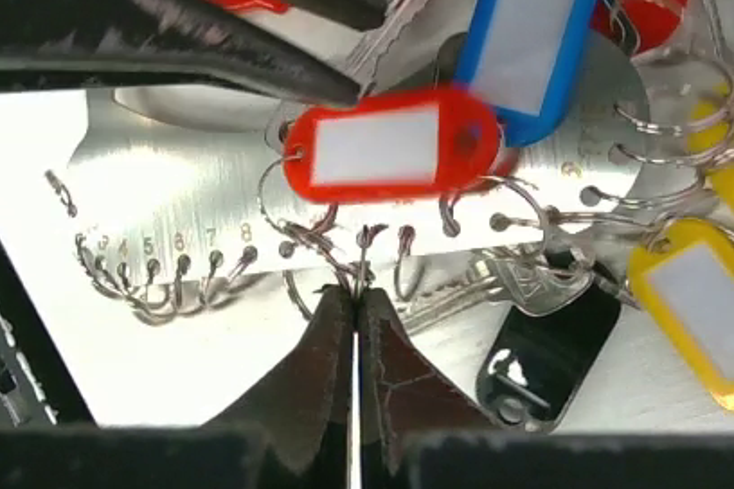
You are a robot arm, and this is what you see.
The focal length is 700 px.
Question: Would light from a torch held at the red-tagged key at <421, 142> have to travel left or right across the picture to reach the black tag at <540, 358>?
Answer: Right.

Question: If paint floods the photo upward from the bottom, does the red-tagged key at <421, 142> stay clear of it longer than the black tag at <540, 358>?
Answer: Yes.

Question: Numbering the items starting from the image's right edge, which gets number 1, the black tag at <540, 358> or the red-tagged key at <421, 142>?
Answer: The black tag.

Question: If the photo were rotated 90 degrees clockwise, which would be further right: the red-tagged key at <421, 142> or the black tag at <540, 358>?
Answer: The red-tagged key.

